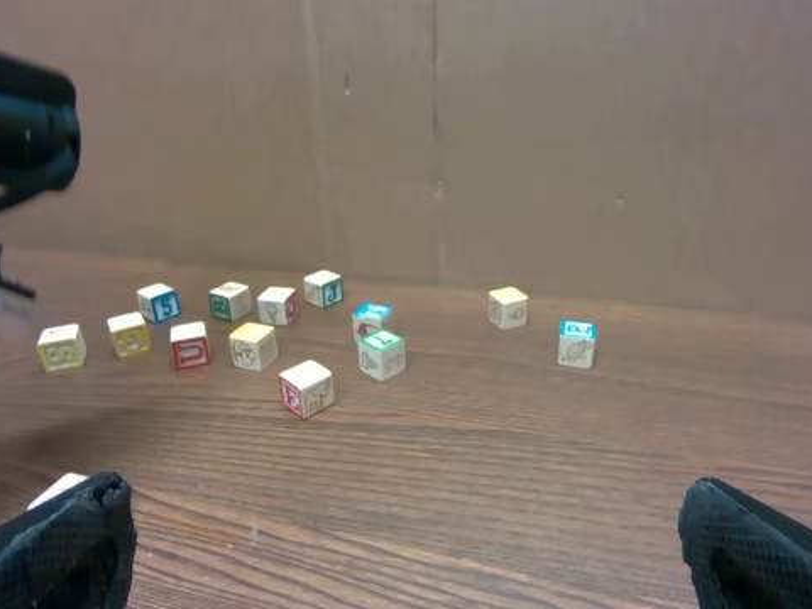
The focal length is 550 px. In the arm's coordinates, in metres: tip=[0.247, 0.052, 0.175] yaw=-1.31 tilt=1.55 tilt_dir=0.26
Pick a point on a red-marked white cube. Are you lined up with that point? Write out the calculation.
Red-marked white cube: at (190, 332)
Spot straight below the gripper: below the image
Offset right in the image ~ -0.211 m
Offset up in the image ~ 0.358 m
Image right, in the arm's axes = (cos(yaw), sin(yaw)) = (cos(-1.31), sin(-1.31)) = (0.258, -0.966)
Image up, in the arm's axes = (-sin(yaw), cos(yaw)) = (0.966, 0.258)
Move = offset right * image right + offset up * image up = -0.211 * (0.258, -0.966) + 0.358 * (0.966, 0.258) = (0.291, 0.296) m
New position = tip + move = (0.247, 0.052) + (0.291, 0.296) = (0.538, 0.348) m
Distance to move = sqrt(0.291**2 + 0.296**2) = 0.415 m
Lined up (within 0.02 m)? 0.415 >= 0.02, so no
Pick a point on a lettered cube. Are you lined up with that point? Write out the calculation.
Lettered cube: at (307, 379)
Spot straight below the gripper: below the image
Offset right in the image ~ -0.091 m
Offset up in the image ~ 0.283 m
Image right, in the arm's axes = (cos(yaw), sin(yaw)) = (cos(-1.31), sin(-1.31)) = (0.258, -0.966)
Image up, in the arm's axes = (-sin(yaw), cos(yaw)) = (0.966, 0.258)
Move = offset right * image right + offset up * image up = -0.091 * (0.258, -0.966) + 0.283 * (0.966, 0.258) = (0.250, 0.161) m
New position = tip + move = (0.247, 0.052) + (0.250, 0.161) = (0.497, 0.213) m
Distance to move = sqrt(0.250**2 + 0.161**2) = 0.297 m
Lined up (within 0.02 m)? 0.297 >= 0.02, so no
